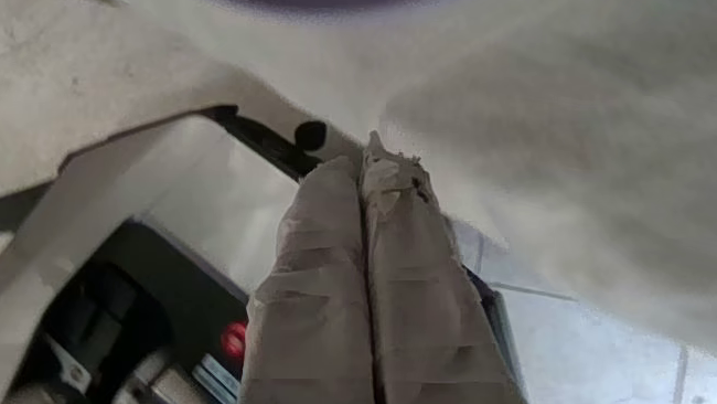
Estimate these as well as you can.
Estimate depth: the surface at (152, 137).
Answer: approx. 51.7 cm
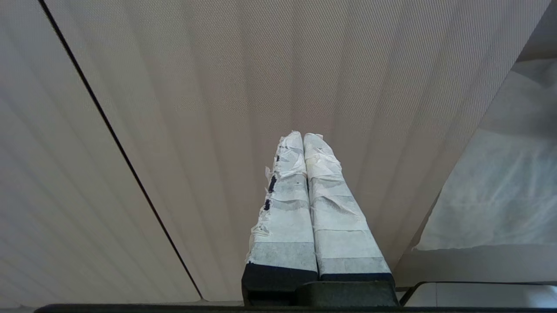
Estimate depth: the ribbed cabinet door located at (217, 87).
Answer: approx. 27.4 cm
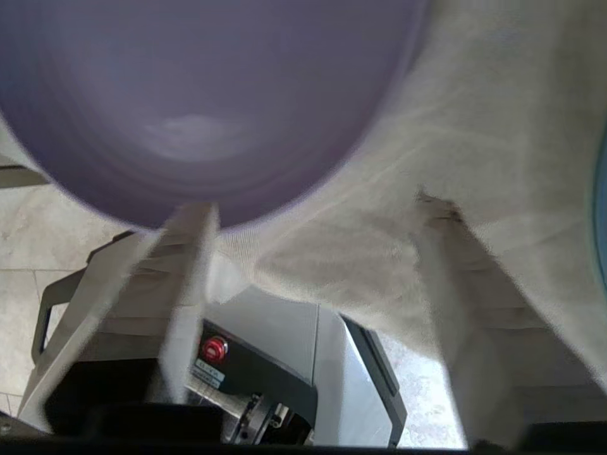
Estimate depth: the plate located at (193, 95).
Answer: approx. 17.3 cm
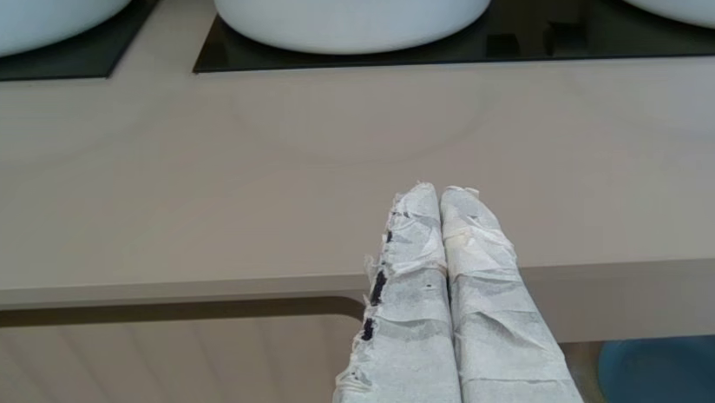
Estimate depth: the surface at (497, 143).
Answer: approx. 45.6 cm
